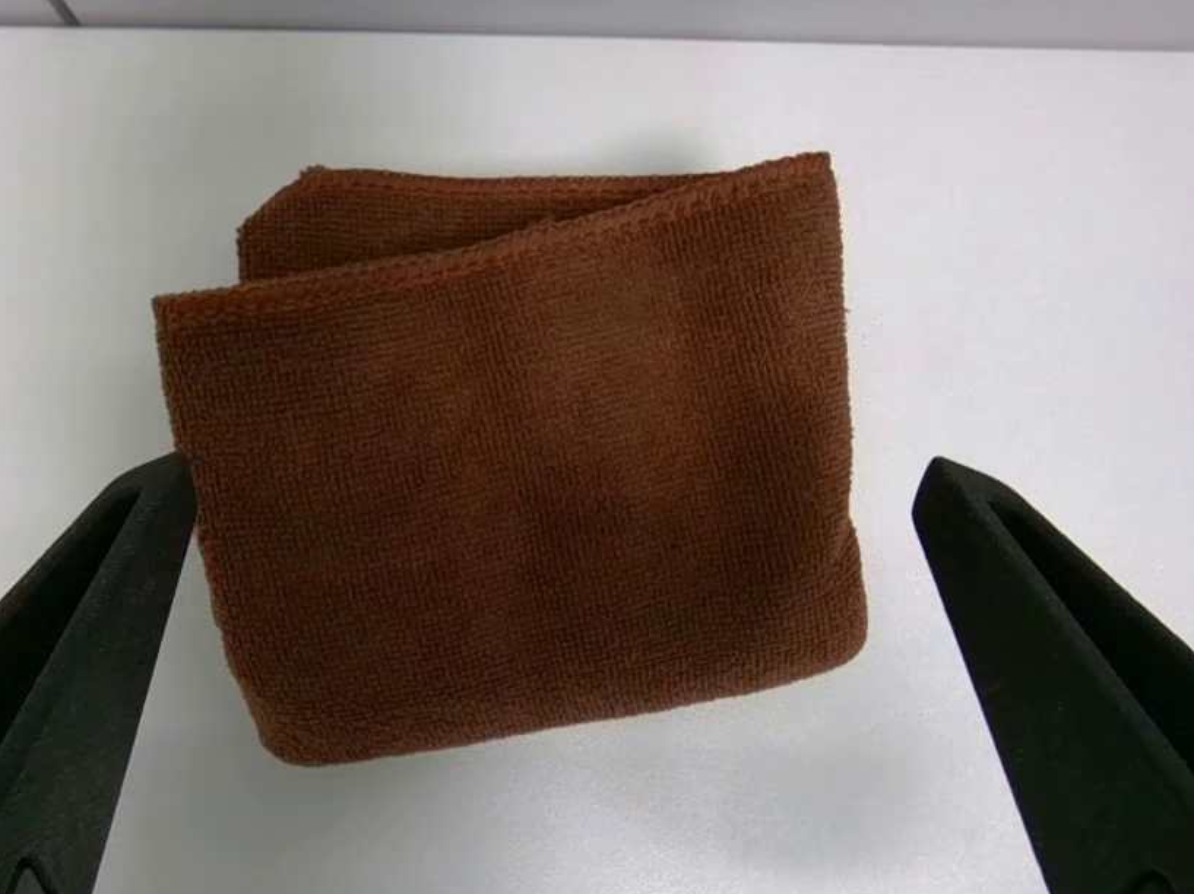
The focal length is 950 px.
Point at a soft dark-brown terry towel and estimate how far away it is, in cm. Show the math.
Position in the image: (510, 405)
Endpoints: (491, 179), (528, 730)
Apparent span = sqrt((528 - 491)**2 + (730 - 179)**2) = 552 px
Physical span ~ 10.3 cm
Distance = focal length * physical span / apparent span = 950 * 10.3 / 552 = 17.7 cm
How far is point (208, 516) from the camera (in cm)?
16.1
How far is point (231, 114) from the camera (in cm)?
22.6
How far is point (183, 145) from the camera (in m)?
0.225
